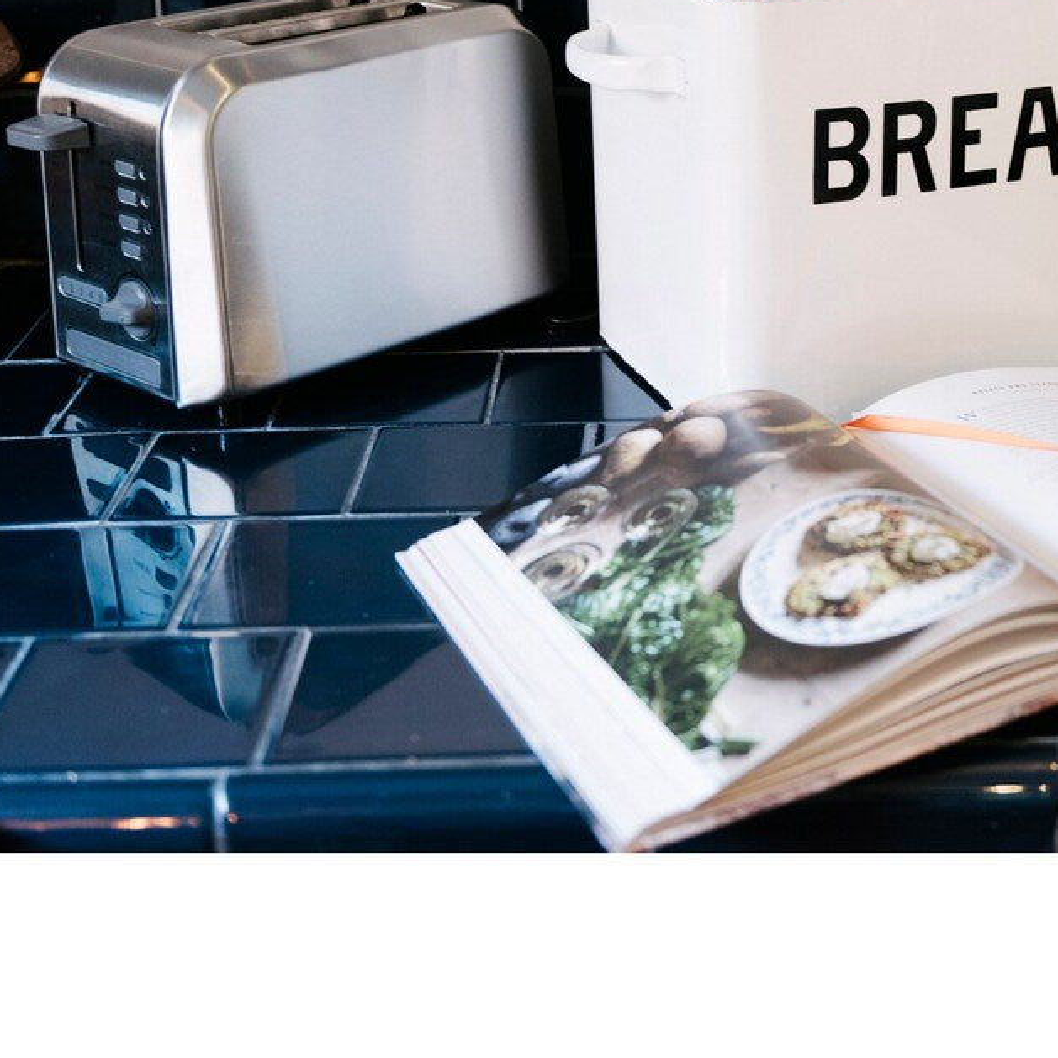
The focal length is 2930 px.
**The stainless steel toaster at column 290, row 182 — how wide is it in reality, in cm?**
About 17.5 cm, judging by the image.

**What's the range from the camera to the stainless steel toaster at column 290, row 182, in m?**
The depth is 1.381 m.

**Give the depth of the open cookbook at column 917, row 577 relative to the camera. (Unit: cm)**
112.4 cm.

